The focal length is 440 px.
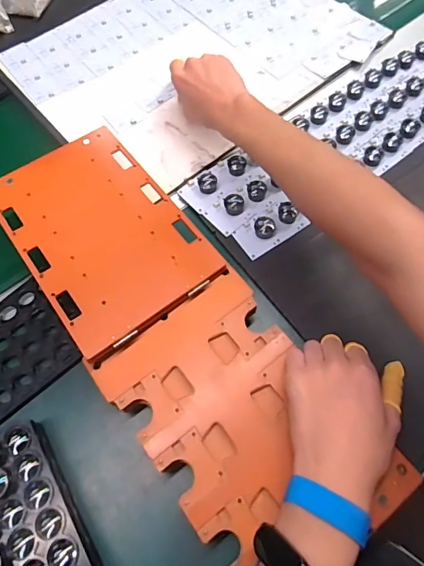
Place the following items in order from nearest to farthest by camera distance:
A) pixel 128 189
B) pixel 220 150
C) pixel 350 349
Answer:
pixel 350 349, pixel 128 189, pixel 220 150

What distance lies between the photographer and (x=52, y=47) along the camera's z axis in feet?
2.042

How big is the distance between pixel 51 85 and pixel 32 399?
431mm

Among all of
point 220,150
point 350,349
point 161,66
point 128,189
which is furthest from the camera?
point 161,66

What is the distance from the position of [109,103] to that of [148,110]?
0.059 m

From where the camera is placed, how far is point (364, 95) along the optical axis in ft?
1.885

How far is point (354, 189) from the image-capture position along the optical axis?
343mm

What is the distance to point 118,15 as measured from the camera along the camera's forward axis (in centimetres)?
65.1

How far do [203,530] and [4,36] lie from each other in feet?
2.354

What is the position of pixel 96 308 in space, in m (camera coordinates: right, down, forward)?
(-0.109, 0.023, 0.412)

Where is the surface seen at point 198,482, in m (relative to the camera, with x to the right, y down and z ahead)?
(-0.012, 0.160, 0.378)

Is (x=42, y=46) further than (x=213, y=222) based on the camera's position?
Yes

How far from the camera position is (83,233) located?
446 mm

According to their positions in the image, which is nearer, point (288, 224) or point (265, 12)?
point (288, 224)

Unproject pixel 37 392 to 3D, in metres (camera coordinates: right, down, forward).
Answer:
(-0.170, 0.105, 0.435)

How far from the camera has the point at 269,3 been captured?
659mm

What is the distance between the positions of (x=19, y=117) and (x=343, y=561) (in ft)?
2.019

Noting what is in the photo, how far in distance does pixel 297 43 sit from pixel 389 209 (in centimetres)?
41.4

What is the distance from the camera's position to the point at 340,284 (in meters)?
0.536

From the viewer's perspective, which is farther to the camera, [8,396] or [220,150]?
[220,150]

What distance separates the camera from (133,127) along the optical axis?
0.565 metres

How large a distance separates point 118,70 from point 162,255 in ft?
1.108

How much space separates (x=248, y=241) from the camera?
1.621 ft
